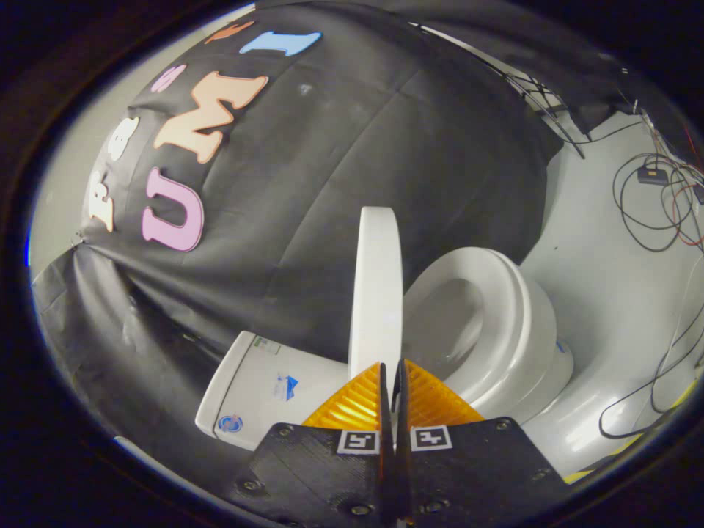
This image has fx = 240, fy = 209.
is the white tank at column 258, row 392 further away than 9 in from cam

Yes

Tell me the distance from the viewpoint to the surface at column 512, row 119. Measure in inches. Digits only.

19.0

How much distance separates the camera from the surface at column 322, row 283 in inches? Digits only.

29.7

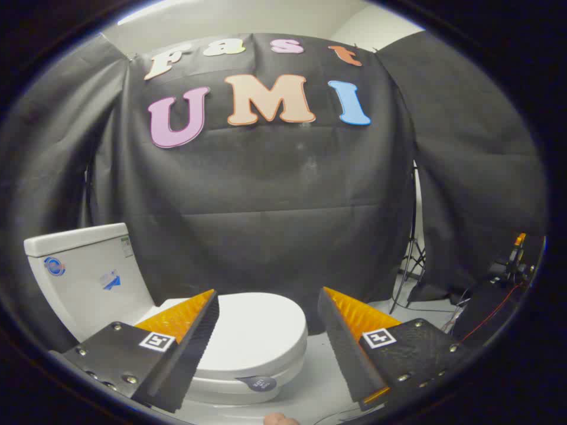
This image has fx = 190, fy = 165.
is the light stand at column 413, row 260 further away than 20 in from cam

Yes

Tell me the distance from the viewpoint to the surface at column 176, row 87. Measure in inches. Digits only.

26.1

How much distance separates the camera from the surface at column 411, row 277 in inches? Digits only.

34.4

